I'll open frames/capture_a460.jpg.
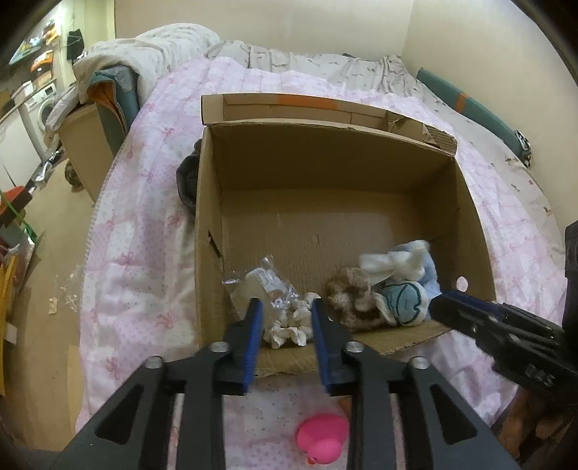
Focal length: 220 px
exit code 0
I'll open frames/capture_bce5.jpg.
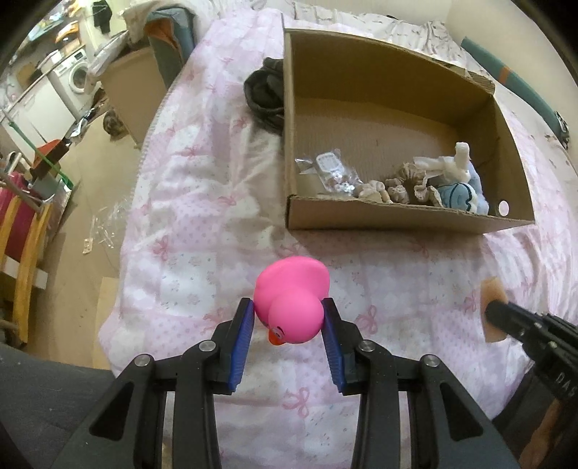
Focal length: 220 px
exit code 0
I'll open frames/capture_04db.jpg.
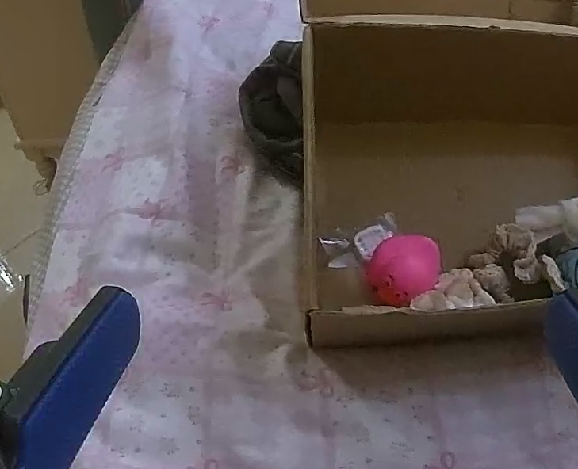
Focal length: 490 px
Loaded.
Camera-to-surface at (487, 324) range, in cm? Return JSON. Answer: {"value_cm": 24.9}
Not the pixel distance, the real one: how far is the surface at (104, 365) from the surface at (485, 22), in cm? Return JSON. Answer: {"value_cm": 31.2}
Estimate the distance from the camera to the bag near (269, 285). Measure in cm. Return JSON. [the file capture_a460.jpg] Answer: {"value_cm": 21.6}
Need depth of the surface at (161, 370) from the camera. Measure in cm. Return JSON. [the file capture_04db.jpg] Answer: {"value_cm": 28.4}
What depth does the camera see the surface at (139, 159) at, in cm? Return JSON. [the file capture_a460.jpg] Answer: {"value_cm": 27.8}
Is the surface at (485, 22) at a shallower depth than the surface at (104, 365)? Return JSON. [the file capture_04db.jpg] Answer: {"value": false}
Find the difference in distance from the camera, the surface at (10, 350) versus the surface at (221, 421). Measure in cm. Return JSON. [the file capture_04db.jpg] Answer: {"value_cm": 58.7}
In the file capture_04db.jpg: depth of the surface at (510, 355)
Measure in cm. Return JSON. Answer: {"value_cm": 27.8}
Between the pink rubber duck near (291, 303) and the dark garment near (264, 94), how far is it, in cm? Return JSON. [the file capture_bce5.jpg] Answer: {"value_cm": 28.2}
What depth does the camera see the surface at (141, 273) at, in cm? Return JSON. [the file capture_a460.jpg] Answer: {"value_cm": 21.4}
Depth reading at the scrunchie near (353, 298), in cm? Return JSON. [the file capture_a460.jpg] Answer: {"value_cm": 21.4}
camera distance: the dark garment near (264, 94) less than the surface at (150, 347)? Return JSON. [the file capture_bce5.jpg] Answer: {"value": false}
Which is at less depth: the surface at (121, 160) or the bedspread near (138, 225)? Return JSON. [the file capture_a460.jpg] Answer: {"value": "bedspread near (138, 225)"}
